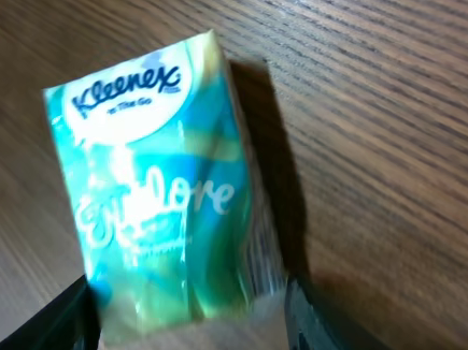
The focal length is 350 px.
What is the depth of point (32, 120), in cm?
17.1
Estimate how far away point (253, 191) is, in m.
0.09
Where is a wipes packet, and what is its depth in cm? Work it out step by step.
Pixel: (178, 237)
Edges: (129, 60), (198, 320)
Size in pixels = √((198 - 129)² + (320 - 60)²) = 269 px
Actual size ≈ 6.5 cm
Distance from the camera = focal length × actual size / size in pixels = 350 × 6.5 / 269 = 8.5 cm
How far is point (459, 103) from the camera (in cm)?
8.0
